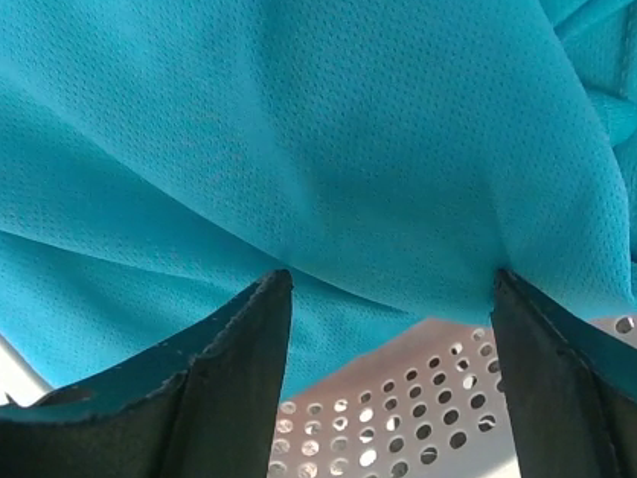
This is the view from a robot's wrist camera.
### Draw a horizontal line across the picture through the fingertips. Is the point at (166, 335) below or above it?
Below

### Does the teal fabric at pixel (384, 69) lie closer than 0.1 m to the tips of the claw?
Yes

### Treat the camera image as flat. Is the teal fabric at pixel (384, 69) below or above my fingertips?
Above

